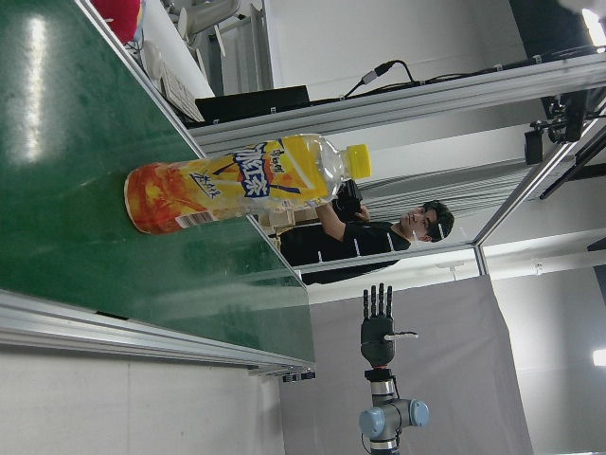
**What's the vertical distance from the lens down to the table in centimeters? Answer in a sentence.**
The camera is at 19.7 centimetres.

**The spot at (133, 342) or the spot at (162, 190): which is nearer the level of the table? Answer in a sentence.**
It's the spot at (133, 342).

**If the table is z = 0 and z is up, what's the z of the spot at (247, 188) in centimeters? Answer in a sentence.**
Its height is 11.4 centimetres.

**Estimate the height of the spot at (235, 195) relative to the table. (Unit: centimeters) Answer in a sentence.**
Its height is 10.2 centimetres.

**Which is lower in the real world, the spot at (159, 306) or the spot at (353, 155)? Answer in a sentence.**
The spot at (159, 306) is lower.

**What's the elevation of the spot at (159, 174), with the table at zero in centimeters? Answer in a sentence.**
Its height is 3.6 centimetres.

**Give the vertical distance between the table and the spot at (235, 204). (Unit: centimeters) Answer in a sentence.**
Its height is 10.0 centimetres.

